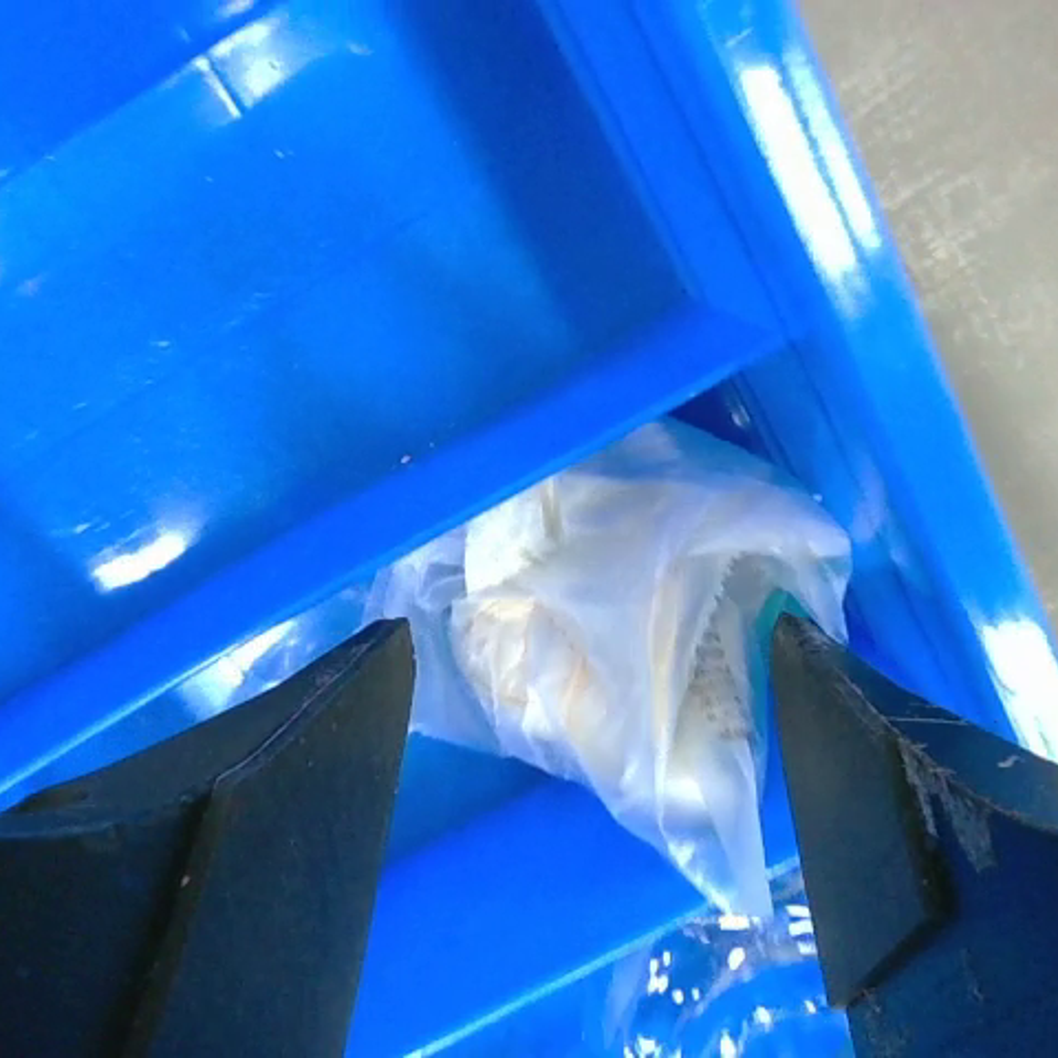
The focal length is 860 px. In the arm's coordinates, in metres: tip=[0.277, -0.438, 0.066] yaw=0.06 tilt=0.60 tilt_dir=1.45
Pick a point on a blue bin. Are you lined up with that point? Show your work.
Blue bin: at (199, 331)
Going straight down, the gripper lands at: (585, 633)
Error right in the picture ≈ -0.071 m
Error up in the picture ≈ 0.052 m
Picture right, in the arm's axes = (cos(yaw), sin(yaw)) = (cos(0.06), sin(0.06)) = (0.998, 0.060)
Picture up, in the arm's axes = (-sin(yaw), cos(yaw)) = (-0.060, 0.998)
Move = error right · picture right + error up · picture up = -0.071 · (0.998, 0.060) + 0.052 · (-0.060, 0.998) = (-0.074, 0.048) m
Goal = tip + move = (0.277, -0.438) + (-0.074, 0.048) = (0.203, -0.390) m
Length of the move = √((-0.074)² + 0.048²) = 0.088 m
Lined up (within 0.02 m)? 0.088 ≥ 0.02, so no
